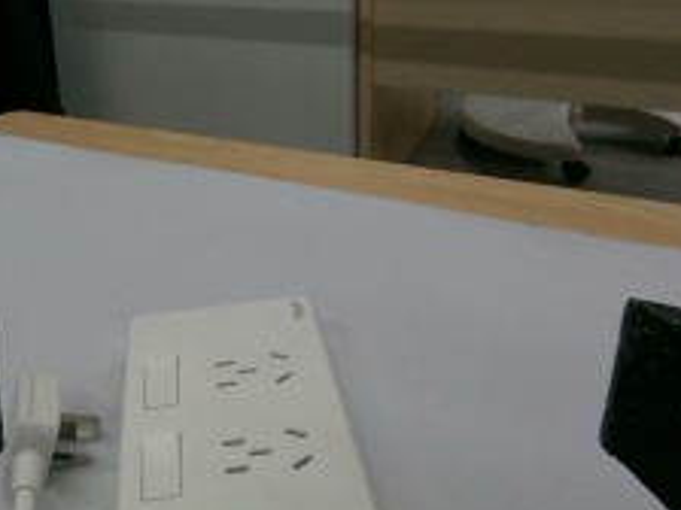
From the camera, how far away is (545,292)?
1.174 feet

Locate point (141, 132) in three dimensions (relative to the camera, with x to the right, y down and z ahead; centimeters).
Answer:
(-18.6, -11.5, 60.2)

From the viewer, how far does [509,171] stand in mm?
1821

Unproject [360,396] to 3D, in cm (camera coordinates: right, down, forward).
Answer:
(0.8, 6.2, 29.1)

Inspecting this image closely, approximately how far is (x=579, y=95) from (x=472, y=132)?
50.8 centimetres

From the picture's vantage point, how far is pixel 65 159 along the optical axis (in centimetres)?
51.2

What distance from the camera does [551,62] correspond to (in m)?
1.388

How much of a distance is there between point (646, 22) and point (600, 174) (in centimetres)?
56.9

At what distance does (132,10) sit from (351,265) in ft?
4.716

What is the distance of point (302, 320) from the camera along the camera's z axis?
0.296 meters

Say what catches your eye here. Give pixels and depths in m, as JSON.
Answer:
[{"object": "strip", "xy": [244, 487], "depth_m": 0.218}]

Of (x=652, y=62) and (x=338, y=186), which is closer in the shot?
(x=338, y=186)

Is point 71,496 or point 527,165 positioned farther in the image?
point 527,165

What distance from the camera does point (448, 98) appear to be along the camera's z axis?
83.55 inches

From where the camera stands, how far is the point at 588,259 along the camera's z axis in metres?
0.383

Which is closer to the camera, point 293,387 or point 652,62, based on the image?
point 293,387

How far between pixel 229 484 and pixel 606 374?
0.176m

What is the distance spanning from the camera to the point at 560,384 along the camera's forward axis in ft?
0.983
